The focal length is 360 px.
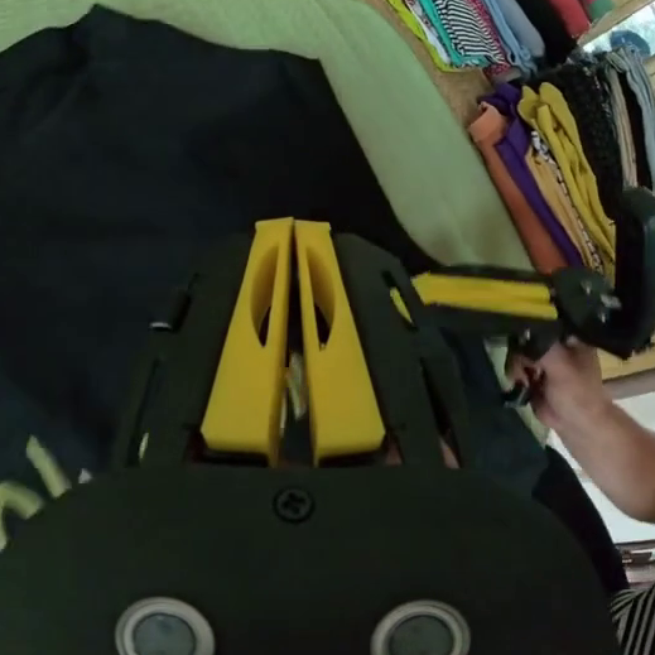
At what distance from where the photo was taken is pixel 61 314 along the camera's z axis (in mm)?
137

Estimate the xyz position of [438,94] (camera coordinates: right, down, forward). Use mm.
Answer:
(178, -340, 445)

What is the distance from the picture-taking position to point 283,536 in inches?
2.04

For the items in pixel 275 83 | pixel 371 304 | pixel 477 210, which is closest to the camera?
pixel 371 304

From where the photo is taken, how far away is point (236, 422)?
0.070 meters

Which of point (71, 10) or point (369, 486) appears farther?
point (71, 10)

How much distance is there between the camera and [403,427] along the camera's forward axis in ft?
0.237

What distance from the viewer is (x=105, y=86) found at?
0.148 m

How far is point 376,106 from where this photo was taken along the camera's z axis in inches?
12.88

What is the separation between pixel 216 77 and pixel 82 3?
0.120 metres

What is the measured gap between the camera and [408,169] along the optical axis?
34.0 centimetres

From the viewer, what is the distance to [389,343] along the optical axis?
8.5cm

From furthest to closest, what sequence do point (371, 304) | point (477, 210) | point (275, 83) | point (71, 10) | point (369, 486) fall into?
point (477, 210) > point (275, 83) > point (71, 10) > point (371, 304) > point (369, 486)

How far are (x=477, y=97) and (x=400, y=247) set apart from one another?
514 mm

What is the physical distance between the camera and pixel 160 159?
175 millimetres

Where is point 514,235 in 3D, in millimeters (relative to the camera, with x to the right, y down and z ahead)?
(296, -129, 505)

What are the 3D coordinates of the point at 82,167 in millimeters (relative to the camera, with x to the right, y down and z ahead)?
(-129, -78, 145)

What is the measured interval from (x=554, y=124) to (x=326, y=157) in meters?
0.423

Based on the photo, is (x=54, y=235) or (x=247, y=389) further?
(x=54, y=235)

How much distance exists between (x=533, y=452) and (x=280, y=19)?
553mm

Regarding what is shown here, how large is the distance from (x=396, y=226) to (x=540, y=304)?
140mm

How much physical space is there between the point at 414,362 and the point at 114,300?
144mm
